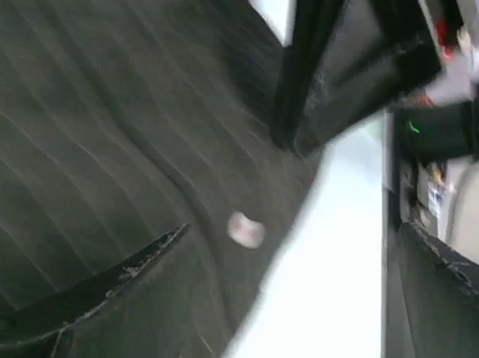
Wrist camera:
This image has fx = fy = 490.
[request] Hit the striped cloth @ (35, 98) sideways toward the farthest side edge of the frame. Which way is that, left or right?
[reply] Right.
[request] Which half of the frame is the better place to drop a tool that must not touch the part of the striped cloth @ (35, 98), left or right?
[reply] Right.
